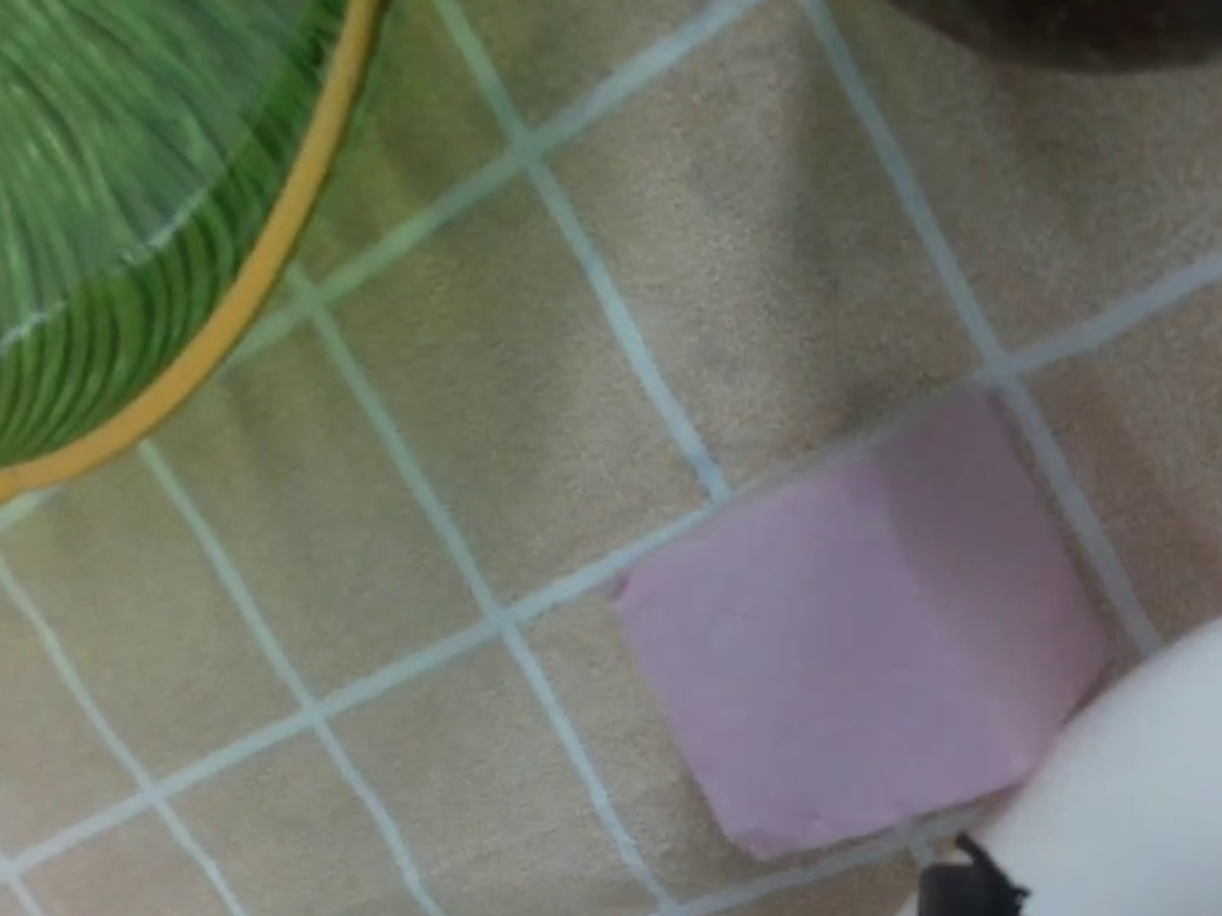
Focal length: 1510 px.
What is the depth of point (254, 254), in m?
0.148
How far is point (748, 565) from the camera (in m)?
0.148
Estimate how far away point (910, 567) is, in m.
0.142
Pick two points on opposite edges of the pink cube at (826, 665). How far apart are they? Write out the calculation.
Physical span ~ 4.9 cm
Edges: (675, 743), (1069, 540)
Span in pixels = sqrt((1069 - 675)**2 + (743 - 540)**2) = 443 px
